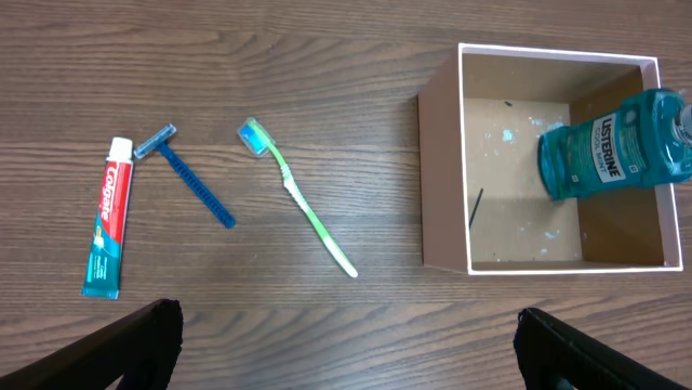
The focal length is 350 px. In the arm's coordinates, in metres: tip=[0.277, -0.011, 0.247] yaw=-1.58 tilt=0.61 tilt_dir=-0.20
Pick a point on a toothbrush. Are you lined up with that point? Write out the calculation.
Toothbrush: pixel (253, 134)
Going straight down, the gripper lands at: (310, 266)
Gap right in the picture ≈ -0.060 m
Gap up in the picture ≈ 0.126 m
Picture right, in the arm's axes = (cos(yaw), sin(yaw)) = (cos(-1.58), sin(-1.58)) = (-0.009, -1.000)
Picture up, in the arm's axes = (-sin(yaw), cos(yaw)) = (1.000, -0.009)
Move = gap right * picture right + gap up * picture up = -0.060 * (-0.009, -1.000) + 0.126 * (1.000, -0.009) = (0.127, 0.059) m
Target = tip + move = (0.277, -0.011) + (0.127, 0.059) = (0.404, 0.048) m
Distance to move = sqrt(0.127^2 + 0.059^2) = 0.140 m
Lined up (within 0.02 m)? 0.140 >= 0.02, so no
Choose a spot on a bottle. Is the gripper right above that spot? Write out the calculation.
Bottle: pixel (621, 151)
Going straight down, the gripper lands at: (310, 266)
Gap right in the picture ≈ 0.252 m
Gap up in the picture ≈ 0.101 m
Picture right, in the arm's axes = (cos(yaw), sin(yaw)) = (cos(-1.58), sin(-1.58)) = (-0.009, -1.000)
Picture up, in the arm's axes = (-sin(yaw), cos(yaw)) = (1.000, -0.009)
Move = gap right * picture right + gap up * picture up = 0.252 * (-0.009, -1.000) + 0.101 * (1.000, -0.009) = (0.099, -0.253) m
Target = tip + move = (0.277, -0.011) + (0.099, -0.253) = (0.376, -0.264) m
Distance to move = sqrt(0.099^2 + (-0.253)^2) = 0.272 m
Lined up (within 0.02 m)? 0.272 >= 0.02, so no
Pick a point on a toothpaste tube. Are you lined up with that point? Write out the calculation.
Toothpaste tube: pixel (102, 282)
Going straight down, the gripper lands at: (310, 266)
Gap right in the picture ≈ -0.186 m
Gap up in the picture ≈ -0.016 m
Picture right, in the arm's axes = (cos(yaw), sin(yaw)) = (cos(-1.58), sin(-1.58)) = (-0.009, -1.000)
Picture up, in the arm's axes = (-sin(yaw), cos(yaw)) = (1.000, -0.009)
Move = gap right * picture right + gap up * picture up = -0.186 * (-0.009, -1.000) + (-0.016) * (1.000, -0.009) = (-0.014, 0.186) m
Target = tip + move = (0.277, -0.011) + (-0.014, 0.186) = (0.263, 0.175) m
Distance to move = sqrt((-0.014)^2 + 0.186^2) = 0.187 m
Lined up (within 0.02 m)? 0.187 >= 0.02, so no
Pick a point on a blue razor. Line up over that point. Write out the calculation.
Blue razor: pixel (155, 142)
Going straight down, the gripper lands at: (310, 266)
Gap right in the picture ≈ -0.149 m
Gap up in the picture ≈ 0.114 m
Picture right, in the arm's axes = (cos(yaw), sin(yaw)) = (cos(-1.58), sin(-1.58)) = (-0.009, -1.000)
Picture up, in the arm's axes = (-sin(yaw), cos(yaw)) = (1.000, -0.009)
Move = gap right * picture right + gap up * picture up = -0.149 * (-0.009, -1.000) + 0.114 * (1.000, -0.009) = (0.115, 0.148) m
Target = tip + move = (0.277, -0.011) + (0.115, 0.148) = (0.392, 0.137) m
Distance to move = sqrt(0.115^2 + 0.148^2) = 0.187 m
Already lined up (within 0.02 m)? 0.187 >= 0.02, so no
